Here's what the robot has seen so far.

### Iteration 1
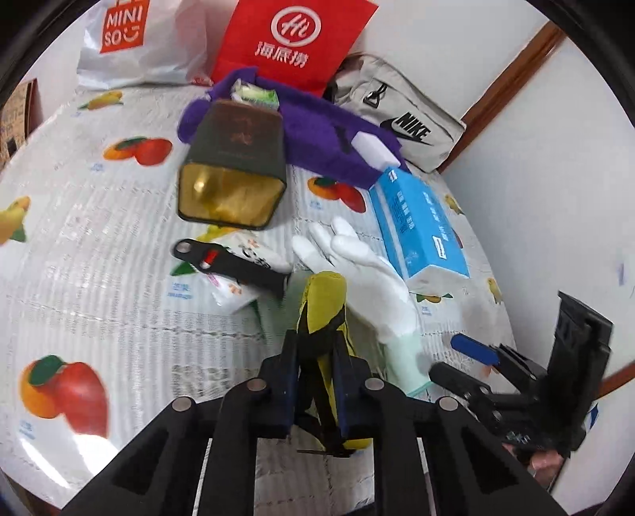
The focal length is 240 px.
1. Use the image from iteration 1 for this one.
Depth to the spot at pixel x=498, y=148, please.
510 millimetres

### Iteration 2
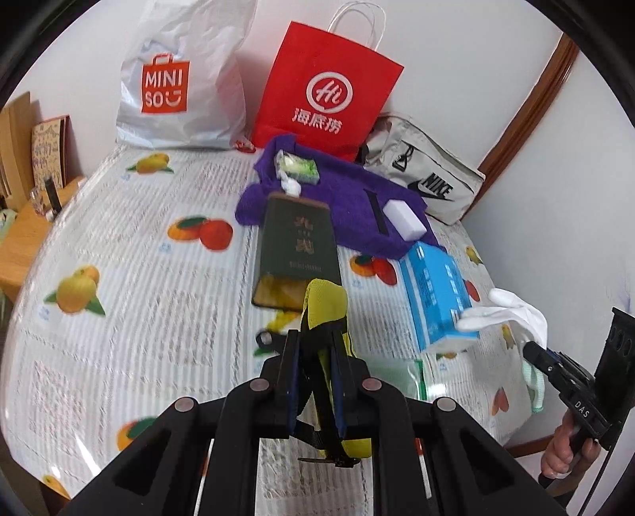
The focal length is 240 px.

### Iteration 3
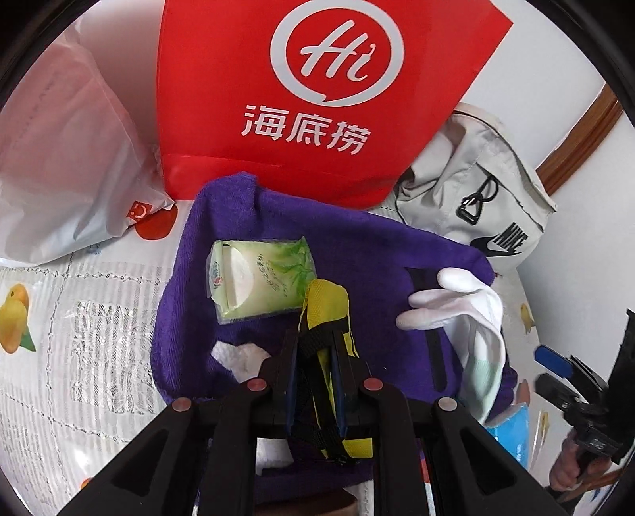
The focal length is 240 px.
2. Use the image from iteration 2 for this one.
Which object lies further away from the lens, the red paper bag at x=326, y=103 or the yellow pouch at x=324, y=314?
The red paper bag
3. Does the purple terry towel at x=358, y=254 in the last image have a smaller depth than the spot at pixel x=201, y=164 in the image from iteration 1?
No
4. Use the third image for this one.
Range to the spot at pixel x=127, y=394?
115 millimetres
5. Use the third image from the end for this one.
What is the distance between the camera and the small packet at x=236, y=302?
165 millimetres
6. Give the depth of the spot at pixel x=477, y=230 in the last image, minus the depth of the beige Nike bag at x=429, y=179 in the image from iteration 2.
-234 millimetres
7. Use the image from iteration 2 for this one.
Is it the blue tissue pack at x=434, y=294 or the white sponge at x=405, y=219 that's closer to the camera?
The blue tissue pack
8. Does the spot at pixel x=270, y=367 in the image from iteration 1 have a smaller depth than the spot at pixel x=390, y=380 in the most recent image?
Yes
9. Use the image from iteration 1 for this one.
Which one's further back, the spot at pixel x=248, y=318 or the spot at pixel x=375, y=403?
The spot at pixel x=248, y=318
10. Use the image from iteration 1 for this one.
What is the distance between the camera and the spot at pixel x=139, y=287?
139 millimetres
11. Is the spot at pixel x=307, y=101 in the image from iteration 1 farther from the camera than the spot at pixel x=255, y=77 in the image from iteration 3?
Yes
